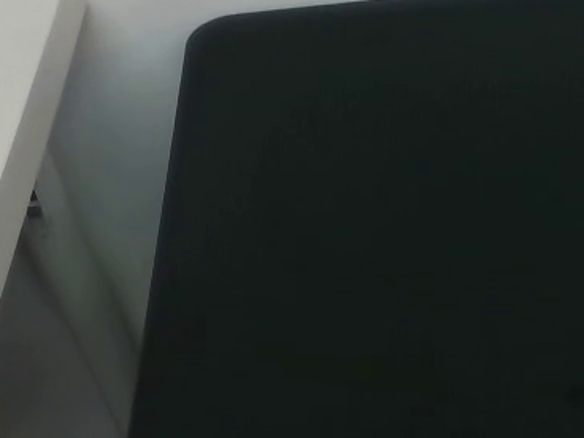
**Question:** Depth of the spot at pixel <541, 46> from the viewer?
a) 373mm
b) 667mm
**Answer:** b)

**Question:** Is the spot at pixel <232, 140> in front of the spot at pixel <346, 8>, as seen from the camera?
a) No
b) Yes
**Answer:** b)

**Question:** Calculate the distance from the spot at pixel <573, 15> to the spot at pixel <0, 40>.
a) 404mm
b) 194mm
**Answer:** a)

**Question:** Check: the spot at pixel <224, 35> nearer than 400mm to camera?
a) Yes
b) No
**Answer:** b)

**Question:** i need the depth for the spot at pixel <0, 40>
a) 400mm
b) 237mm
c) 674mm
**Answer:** c)

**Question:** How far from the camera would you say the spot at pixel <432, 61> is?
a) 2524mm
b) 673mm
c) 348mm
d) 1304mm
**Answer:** b)

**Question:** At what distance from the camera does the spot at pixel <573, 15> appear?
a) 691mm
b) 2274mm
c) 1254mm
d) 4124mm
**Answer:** a)

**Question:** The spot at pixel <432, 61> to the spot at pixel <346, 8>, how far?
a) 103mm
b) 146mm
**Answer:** a)

